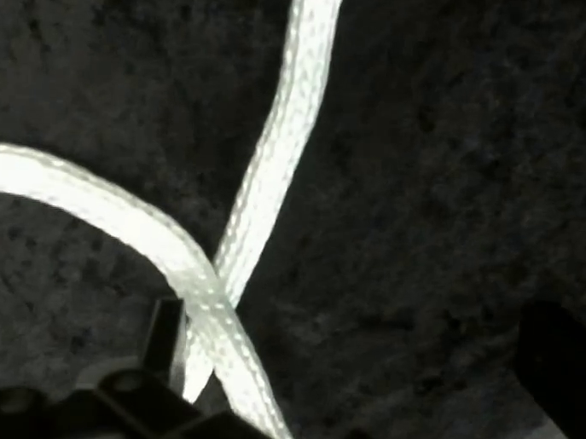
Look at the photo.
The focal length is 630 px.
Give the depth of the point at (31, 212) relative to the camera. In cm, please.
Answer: 19.2 cm
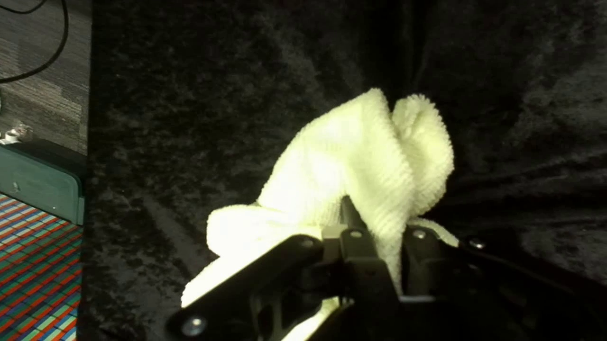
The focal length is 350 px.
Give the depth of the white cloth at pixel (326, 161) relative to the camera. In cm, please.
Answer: 15.7 cm
